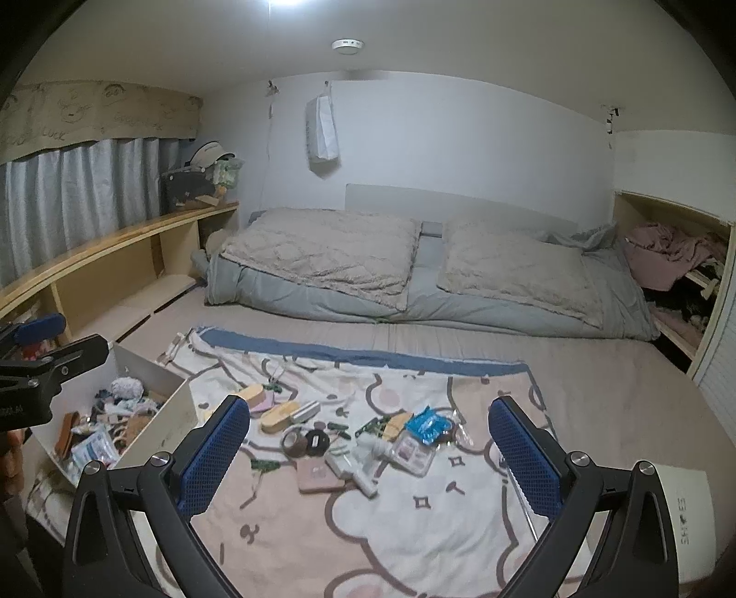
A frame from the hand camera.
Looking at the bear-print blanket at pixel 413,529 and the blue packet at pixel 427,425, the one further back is the blue packet.
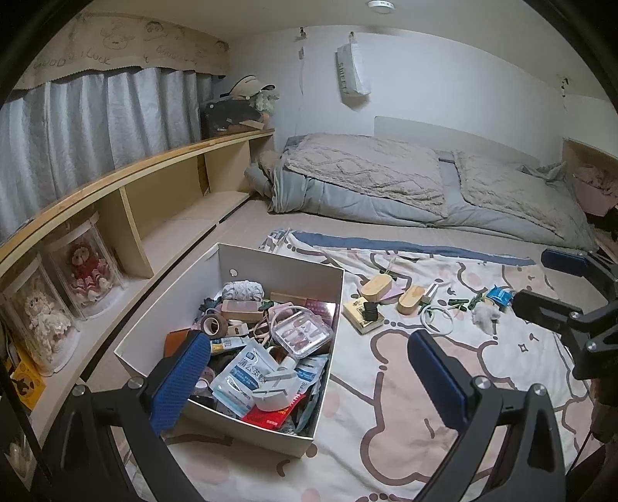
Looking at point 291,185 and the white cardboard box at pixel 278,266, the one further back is point 291,185.
